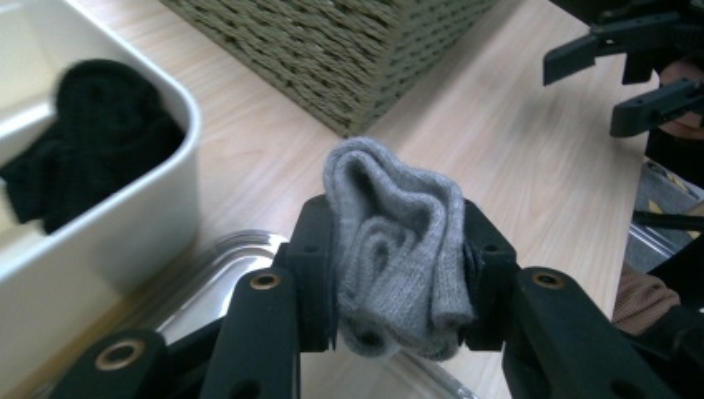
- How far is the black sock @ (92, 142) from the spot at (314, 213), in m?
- It comes to 0.088 metres.
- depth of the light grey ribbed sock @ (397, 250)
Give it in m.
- 0.092 metres, roughly.
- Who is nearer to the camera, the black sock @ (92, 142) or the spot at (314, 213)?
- The spot at (314, 213) is closest.
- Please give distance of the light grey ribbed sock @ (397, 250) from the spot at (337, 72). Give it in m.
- Looks like 0.149 metres.
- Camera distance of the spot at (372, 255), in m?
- Approximately 0.092 metres.
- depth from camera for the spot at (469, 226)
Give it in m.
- 0.087 metres, roughly.
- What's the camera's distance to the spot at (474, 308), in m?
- 0.078 metres.
